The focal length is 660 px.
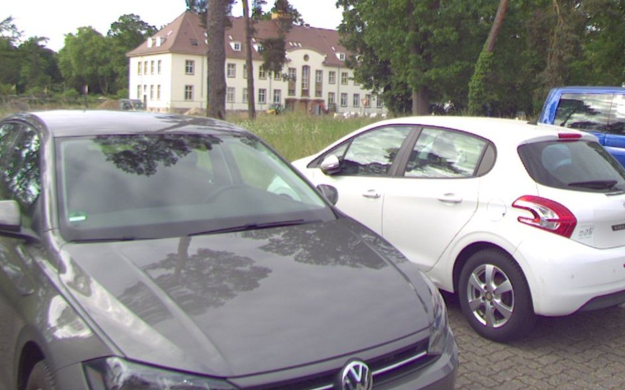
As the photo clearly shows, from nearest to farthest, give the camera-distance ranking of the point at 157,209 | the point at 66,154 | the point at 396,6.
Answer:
the point at 66,154, the point at 157,209, the point at 396,6

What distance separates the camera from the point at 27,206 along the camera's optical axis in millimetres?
2961

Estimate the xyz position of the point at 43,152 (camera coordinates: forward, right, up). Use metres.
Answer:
(3.33, -1.29, 0.21)

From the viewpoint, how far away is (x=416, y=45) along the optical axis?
40.6 meters

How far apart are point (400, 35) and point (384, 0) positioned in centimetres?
248

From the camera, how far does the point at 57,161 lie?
3230 millimetres

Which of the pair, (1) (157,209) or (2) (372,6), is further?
(2) (372,6)

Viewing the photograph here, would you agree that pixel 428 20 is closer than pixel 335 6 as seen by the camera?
Yes

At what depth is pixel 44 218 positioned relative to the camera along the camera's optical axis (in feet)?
12.9

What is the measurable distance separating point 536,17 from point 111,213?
35.8 meters

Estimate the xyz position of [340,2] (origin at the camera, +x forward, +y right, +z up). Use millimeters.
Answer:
(65810, 2887, 18912)

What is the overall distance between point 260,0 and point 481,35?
20298 mm

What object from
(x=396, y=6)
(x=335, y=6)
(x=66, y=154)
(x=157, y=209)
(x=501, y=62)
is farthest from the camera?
(x=335, y=6)

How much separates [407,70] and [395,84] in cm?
2153

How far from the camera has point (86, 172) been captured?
4877mm

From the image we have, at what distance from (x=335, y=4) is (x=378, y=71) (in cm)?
805

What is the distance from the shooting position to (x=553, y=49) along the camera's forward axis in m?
35.2

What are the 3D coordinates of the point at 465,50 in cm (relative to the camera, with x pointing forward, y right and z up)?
(3869, 931, 844)

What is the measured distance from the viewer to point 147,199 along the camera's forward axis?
4.30m

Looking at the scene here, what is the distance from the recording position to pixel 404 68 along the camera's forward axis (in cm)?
4192

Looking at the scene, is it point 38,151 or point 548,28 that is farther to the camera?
point 548,28

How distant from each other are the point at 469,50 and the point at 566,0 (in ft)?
20.5

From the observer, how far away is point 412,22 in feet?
132
